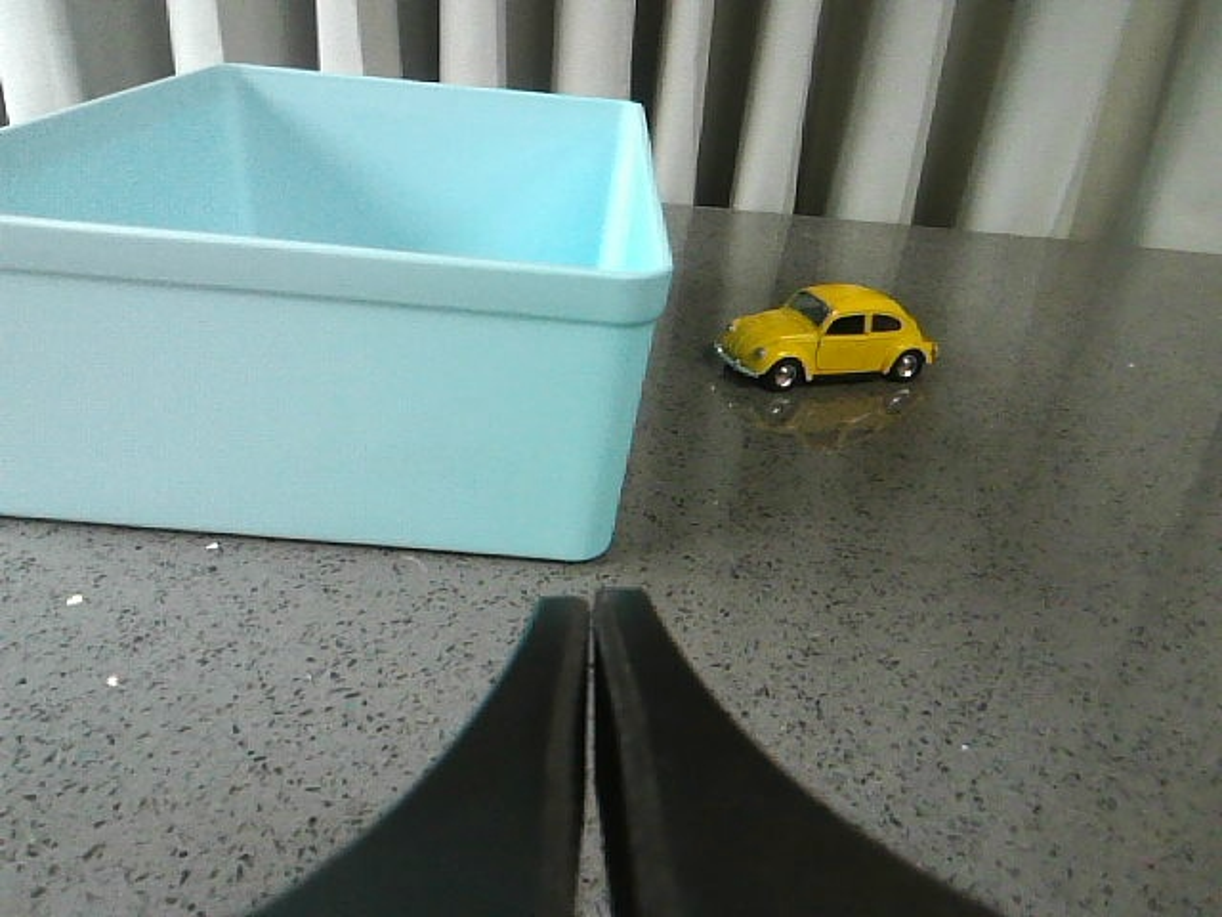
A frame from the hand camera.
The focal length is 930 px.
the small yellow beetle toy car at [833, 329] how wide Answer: Around 4.6 cm.
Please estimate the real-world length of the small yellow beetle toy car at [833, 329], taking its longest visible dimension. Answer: Around 10.1 cm.
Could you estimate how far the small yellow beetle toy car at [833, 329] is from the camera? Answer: Around 44.8 cm.
